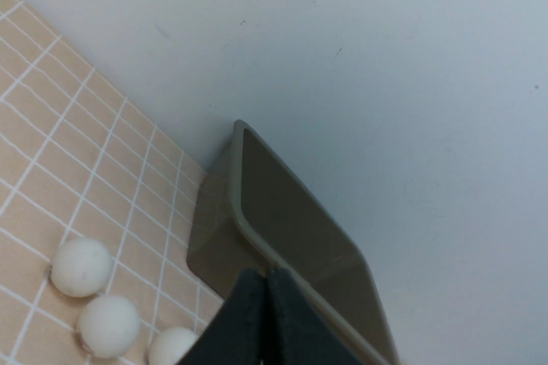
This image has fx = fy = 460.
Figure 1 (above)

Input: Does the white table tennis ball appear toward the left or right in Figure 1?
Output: left
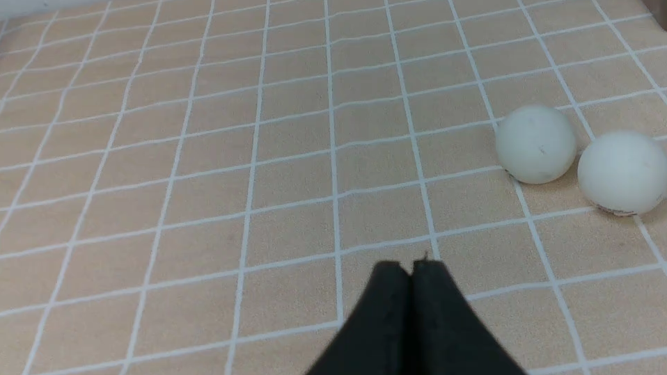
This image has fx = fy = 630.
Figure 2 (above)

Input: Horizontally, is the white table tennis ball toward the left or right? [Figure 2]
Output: right
